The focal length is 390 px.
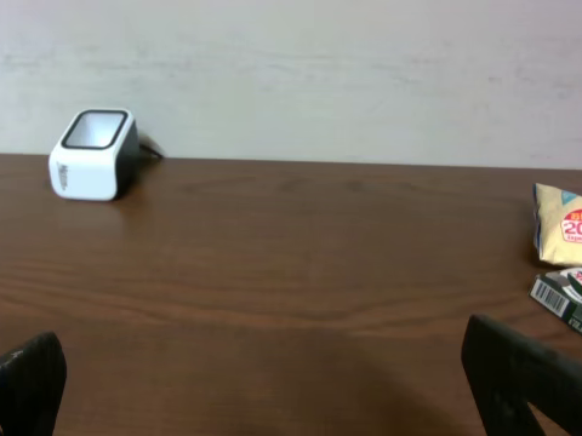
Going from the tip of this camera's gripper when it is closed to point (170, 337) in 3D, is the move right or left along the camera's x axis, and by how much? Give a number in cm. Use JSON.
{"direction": "left", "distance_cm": 8.7}

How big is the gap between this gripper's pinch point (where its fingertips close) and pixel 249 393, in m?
0.198

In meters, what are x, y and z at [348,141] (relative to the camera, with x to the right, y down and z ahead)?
(0.086, -0.118, 0.612)

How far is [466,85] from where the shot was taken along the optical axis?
0.575 m

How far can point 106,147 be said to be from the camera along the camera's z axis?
0.472m

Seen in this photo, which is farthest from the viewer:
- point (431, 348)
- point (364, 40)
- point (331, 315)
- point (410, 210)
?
point (364, 40)

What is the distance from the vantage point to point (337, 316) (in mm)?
340

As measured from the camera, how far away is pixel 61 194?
0.480m

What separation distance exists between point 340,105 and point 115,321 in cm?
42.7

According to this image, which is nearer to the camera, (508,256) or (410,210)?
(508,256)

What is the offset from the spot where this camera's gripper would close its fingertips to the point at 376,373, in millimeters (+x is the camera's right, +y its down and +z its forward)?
(71, 79, 199)

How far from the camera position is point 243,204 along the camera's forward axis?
0.498 m

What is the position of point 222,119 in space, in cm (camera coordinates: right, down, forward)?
(-10.5, -15.0, 59.1)

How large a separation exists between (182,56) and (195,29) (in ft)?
0.134

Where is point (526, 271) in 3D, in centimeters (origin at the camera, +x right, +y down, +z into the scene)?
(23.0, 5.3, 40.9)

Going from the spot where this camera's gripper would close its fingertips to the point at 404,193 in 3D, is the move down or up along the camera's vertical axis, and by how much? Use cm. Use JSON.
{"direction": "up", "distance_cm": 6.8}

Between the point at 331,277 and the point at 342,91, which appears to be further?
the point at 342,91

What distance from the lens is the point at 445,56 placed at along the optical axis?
0.555 metres

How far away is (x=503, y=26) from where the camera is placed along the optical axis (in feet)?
1.767

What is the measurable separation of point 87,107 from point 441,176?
0.544 meters

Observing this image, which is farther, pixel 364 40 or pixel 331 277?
pixel 364 40

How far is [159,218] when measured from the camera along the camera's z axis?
1.504 feet

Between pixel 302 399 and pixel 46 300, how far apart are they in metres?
0.239

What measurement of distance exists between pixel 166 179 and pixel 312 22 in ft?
0.959

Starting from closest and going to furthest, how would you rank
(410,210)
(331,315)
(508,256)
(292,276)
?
(331,315) → (292,276) → (508,256) → (410,210)

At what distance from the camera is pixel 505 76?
0.570m

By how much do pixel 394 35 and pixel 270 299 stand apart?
401 millimetres
